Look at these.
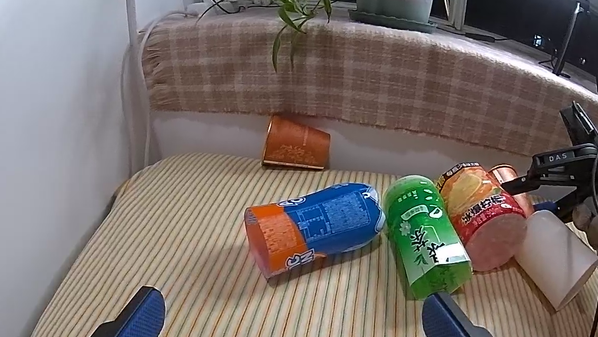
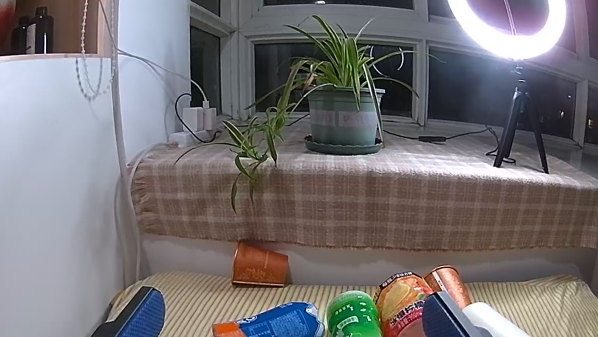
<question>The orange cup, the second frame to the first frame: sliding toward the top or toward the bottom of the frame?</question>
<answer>toward the top</answer>
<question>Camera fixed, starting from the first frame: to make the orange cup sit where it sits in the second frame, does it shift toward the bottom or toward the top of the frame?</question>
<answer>toward the bottom</answer>
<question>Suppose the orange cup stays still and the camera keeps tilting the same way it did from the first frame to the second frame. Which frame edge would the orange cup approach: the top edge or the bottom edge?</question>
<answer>the bottom edge</answer>
